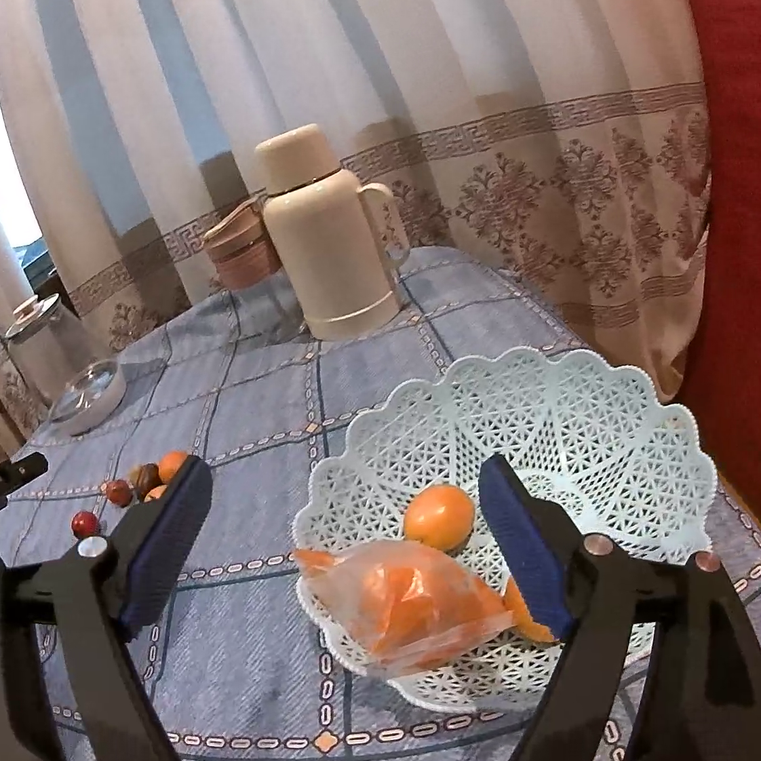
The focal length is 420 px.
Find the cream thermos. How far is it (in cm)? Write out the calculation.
Position in the image: (333, 247)
Endpoints: (278, 253), (395, 203)
Size in the image = √((395 − 278)² + (253 − 203)²) = 127 px
Actual size ≈ 14.4 cm
Distance = focal length × actual size ÷ size in the image = 420 × 14.4 ÷ 127 = 47.6 cm
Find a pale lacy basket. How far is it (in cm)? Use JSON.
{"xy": [582, 410], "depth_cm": 23.0}
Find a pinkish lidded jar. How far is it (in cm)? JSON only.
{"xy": [237, 251], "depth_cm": 47.5}
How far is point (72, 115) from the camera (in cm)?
54.4
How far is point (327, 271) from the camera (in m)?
0.461
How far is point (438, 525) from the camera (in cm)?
20.5
